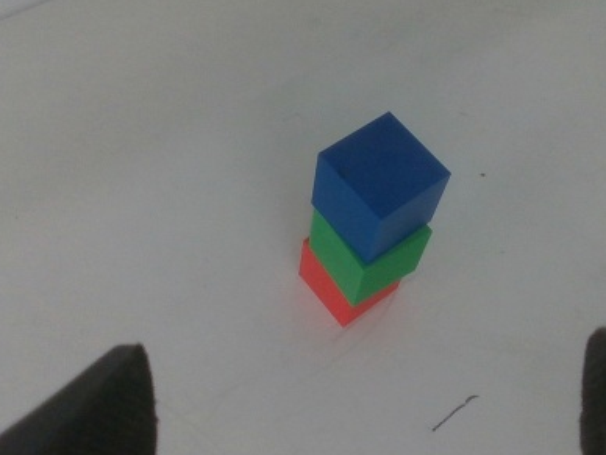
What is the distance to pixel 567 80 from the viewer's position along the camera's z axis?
62.5cm

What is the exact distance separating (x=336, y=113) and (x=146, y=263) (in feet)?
0.674

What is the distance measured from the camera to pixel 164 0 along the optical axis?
66.1 cm

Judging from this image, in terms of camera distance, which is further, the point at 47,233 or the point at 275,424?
the point at 47,233

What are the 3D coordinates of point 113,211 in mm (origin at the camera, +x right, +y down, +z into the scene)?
(-143, -12, 545)

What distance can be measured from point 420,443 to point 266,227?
19.3cm

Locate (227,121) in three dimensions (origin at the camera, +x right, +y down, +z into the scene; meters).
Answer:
(-0.063, -0.089, 0.597)

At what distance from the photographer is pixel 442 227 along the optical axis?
1.778 feet

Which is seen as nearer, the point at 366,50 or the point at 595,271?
the point at 595,271

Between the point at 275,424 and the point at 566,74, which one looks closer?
the point at 275,424

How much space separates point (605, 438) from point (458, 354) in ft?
1.282

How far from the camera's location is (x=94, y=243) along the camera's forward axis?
1.741 ft

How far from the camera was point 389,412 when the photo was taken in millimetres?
469

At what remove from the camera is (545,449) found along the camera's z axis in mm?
456

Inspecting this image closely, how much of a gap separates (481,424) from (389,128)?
0.211 m

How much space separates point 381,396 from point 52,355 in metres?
0.220

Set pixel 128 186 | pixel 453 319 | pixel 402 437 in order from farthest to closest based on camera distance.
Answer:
pixel 128 186, pixel 453 319, pixel 402 437

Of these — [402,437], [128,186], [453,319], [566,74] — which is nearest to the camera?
[402,437]

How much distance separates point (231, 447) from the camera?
0.456m

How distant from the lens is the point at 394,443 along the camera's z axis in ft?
1.503

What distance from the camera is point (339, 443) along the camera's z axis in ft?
1.501

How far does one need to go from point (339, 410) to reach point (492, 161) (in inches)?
9.59

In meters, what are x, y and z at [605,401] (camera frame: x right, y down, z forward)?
(0.046, 0.027, 0.106)
